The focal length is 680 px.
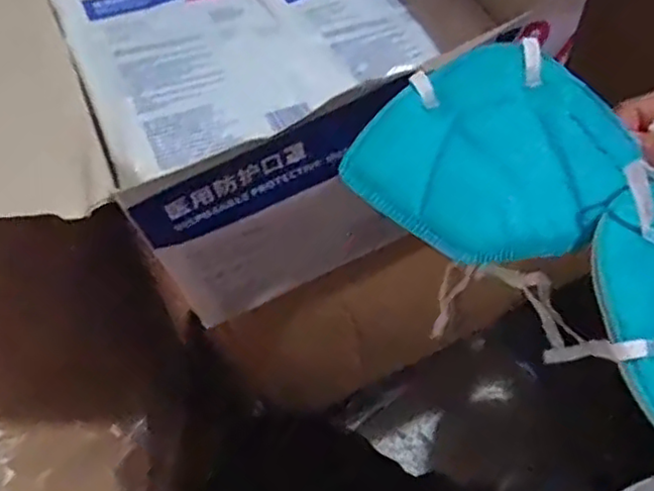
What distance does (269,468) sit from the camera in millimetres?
548

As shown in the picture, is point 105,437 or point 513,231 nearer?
point 513,231

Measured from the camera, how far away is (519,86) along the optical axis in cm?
32.1

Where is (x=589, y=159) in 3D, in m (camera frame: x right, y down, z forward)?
(0.123, -0.040, 0.312)

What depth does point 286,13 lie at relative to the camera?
0.434 m

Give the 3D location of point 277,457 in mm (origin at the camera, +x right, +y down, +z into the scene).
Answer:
(-40, 172, 550)

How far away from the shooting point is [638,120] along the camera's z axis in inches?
12.93

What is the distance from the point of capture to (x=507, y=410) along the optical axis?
3.174ft

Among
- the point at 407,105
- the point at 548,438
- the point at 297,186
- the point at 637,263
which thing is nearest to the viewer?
the point at 637,263

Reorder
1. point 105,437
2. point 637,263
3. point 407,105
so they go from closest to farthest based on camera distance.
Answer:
point 637,263 → point 407,105 → point 105,437

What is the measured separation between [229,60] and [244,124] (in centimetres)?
4.7

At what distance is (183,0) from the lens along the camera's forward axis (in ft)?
1.362

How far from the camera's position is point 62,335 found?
0.527 metres

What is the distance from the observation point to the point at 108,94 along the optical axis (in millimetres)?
365

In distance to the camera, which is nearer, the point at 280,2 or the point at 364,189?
the point at 364,189

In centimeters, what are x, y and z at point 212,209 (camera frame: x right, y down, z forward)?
(-5.8, -1.8, 34.7)

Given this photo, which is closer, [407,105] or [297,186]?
[407,105]

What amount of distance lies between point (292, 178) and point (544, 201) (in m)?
0.128

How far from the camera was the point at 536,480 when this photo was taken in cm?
94.2

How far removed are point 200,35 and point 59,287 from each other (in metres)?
0.240

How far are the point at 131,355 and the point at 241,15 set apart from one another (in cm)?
28.3

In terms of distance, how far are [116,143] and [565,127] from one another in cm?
22.2

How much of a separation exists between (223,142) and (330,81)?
0.276 ft
